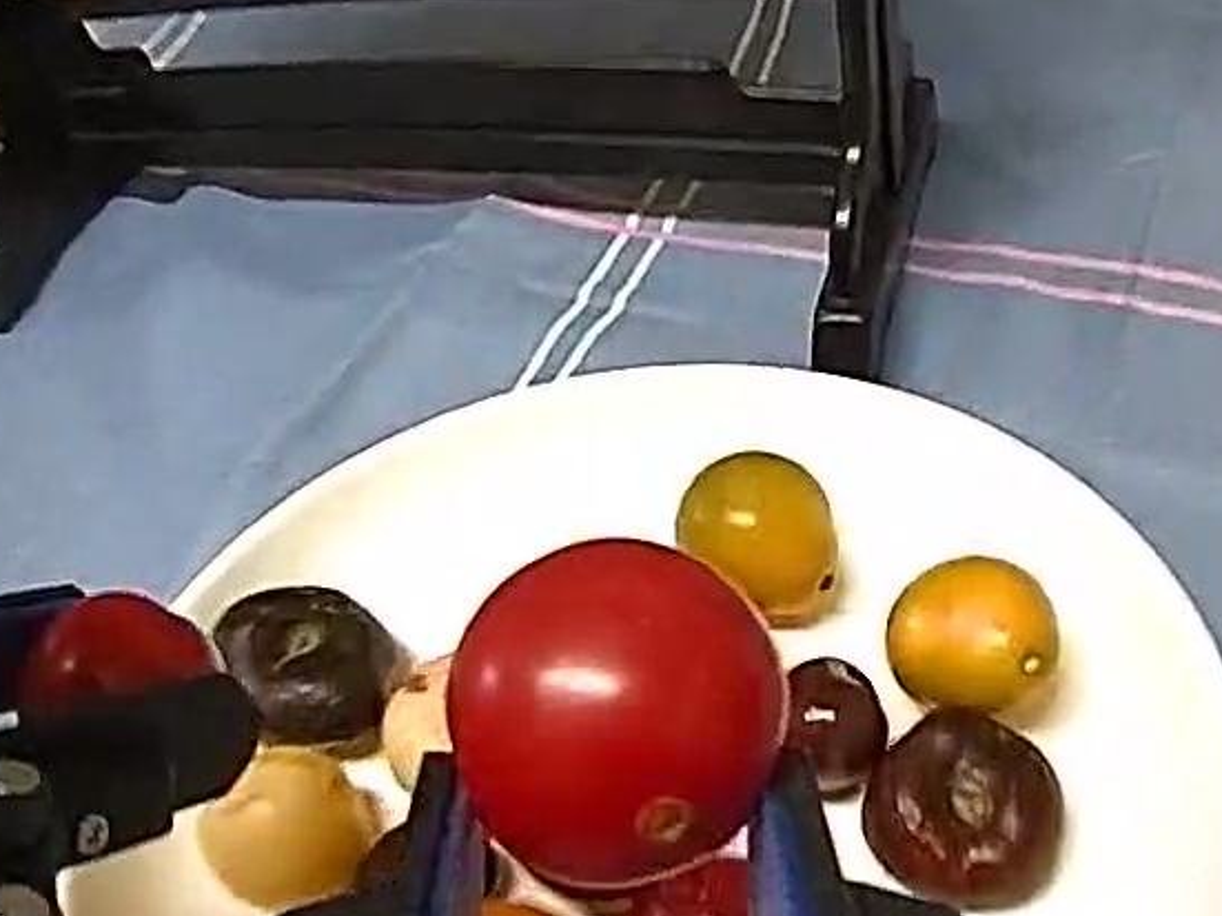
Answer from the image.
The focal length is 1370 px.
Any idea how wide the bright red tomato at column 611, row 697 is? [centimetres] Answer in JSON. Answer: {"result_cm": 2.9}
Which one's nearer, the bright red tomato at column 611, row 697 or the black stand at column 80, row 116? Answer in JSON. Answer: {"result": "bright red tomato"}
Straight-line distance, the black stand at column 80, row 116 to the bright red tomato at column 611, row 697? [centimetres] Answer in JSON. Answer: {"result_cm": 50.1}
